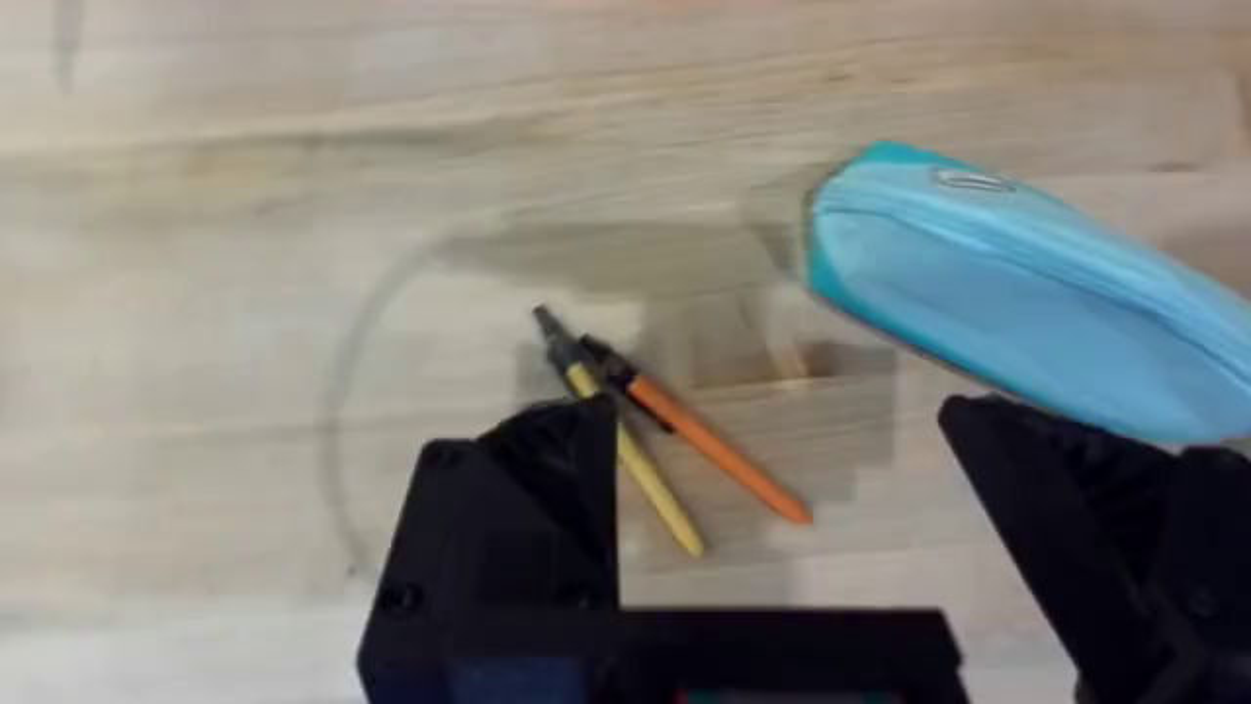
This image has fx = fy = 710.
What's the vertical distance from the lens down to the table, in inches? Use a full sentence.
The lens's height over the table is 13.8 inches.

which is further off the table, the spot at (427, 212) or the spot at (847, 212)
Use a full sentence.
Of the spot at (427, 212) and the spot at (847, 212), the spot at (847, 212) is higher.

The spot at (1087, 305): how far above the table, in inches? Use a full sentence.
Relative to the table, the height of the spot at (1087, 305) is 3.2 inches.

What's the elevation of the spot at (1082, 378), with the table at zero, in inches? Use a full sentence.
Relative to the table, the height of the spot at (1082, 378) is 1.9 inches.

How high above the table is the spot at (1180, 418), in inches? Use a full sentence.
Relative to the table, the height of the spot at (1180, 418) is 2.3 inches.

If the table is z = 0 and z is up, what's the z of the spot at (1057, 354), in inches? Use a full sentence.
Measured up from the table, the spot at (1057, 354) is at 2.0 inches.

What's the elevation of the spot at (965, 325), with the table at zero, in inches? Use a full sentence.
Measured up from the table, the spot at (965, 325) is at 1.6 inches.

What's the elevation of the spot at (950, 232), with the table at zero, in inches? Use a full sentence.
Measured up from the table, the spot at (950, 232) is at 3.7 inches.

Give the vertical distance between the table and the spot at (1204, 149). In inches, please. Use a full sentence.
Relative to the table, the height of the spot at (1204, 149) is 0.0 inches.

